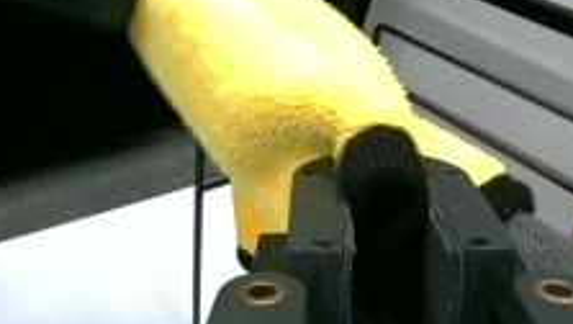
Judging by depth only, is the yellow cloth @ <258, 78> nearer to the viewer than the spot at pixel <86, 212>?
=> Yes
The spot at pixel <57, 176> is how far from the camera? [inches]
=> That's 62.7 inches.
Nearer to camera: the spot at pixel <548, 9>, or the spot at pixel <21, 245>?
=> The closer one is the spot at pixel <21, 245>.
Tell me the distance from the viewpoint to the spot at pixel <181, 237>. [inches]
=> The spot at pixel <181, 237> sits about 21.0 inches away.
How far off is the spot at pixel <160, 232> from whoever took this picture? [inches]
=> The camera is 21.1 inches from the spot at pixel <160, 232>.
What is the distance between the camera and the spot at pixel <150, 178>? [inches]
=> 63.9 inches.
